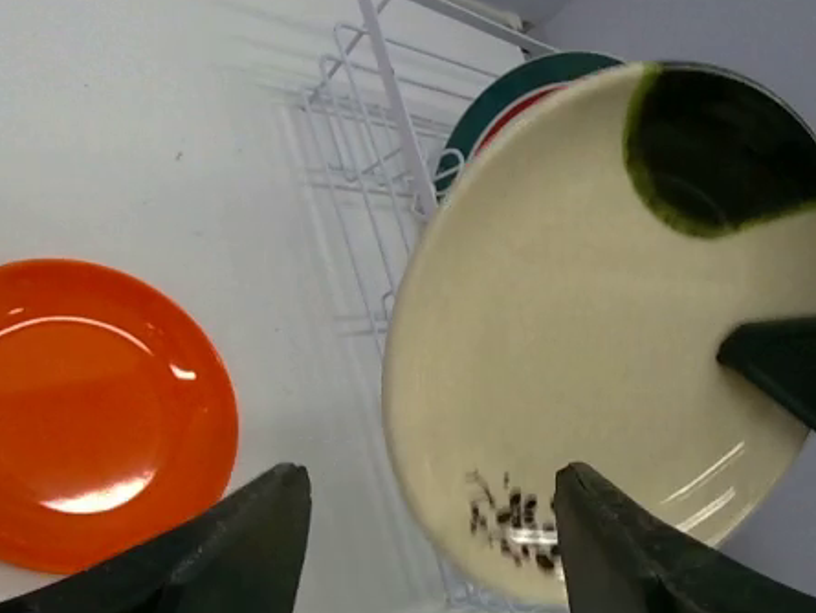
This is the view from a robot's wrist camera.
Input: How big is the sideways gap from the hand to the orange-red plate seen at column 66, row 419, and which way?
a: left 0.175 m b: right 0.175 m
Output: a
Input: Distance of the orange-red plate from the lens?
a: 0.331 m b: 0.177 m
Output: a
